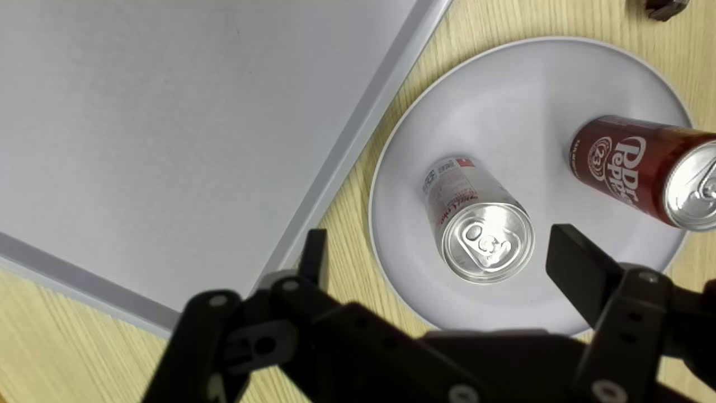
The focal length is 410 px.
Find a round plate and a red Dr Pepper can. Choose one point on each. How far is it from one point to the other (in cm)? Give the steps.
Round plate: at (519, 101), depth ≈ 31.4 cm
Red Dr Pepper can: at (637, 168), depth ≈ 24.8 cm
Difference across the image ≈ 7.3 cm
Depth difference = 31.4 - 24.8 = 6.6 cm
Total distance = √(difference across the image² + depth difference²) = √(7.3² + 6.6²) = 9.8 cm
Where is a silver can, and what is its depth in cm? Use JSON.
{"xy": [480, 223], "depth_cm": 23.2}
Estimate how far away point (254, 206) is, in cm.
34.1
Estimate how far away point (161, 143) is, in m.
0.323
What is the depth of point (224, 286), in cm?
36.6
